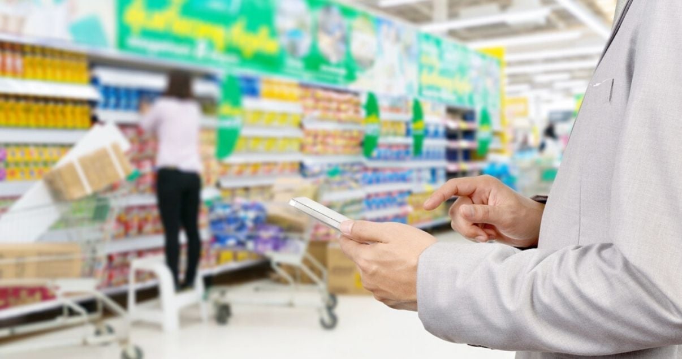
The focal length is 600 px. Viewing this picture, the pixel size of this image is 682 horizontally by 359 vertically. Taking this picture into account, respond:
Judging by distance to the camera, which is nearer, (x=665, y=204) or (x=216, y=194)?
(x=665, y=204)

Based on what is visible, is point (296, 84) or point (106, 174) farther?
point (296, 84)

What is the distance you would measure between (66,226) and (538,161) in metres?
10.2

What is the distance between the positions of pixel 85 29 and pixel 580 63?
54.5 feet

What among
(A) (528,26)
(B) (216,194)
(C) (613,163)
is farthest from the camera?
(A) (528,26)

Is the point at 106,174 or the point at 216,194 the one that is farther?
the point at 216,194

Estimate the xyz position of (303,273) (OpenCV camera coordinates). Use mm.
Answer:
(-343, 873, 5531)

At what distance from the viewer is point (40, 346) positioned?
3092 mm

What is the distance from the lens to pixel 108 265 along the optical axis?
4.55 m

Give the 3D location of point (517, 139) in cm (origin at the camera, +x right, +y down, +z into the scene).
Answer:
(557, -125, 1884)

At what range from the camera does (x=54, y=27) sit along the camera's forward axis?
13.3 ft

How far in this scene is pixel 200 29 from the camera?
5082 mm

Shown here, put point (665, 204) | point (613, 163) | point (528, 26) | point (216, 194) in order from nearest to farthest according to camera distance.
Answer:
1. point (665, 204)
2. point (613, 163)
3. point (216, 194)
4. point (528, 26)

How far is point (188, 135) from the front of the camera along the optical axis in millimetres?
4465

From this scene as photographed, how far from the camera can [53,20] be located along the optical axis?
4.04 m

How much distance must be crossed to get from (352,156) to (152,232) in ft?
9.63

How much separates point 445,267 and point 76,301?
13.7 ft

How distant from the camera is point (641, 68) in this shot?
2.24ft

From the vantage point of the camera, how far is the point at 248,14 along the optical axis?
5.47 meters

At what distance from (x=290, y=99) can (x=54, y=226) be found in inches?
123

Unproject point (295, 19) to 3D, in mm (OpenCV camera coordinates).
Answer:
(-460, -1617, 6043)

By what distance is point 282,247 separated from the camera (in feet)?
14.2

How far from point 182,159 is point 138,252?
3.15ft
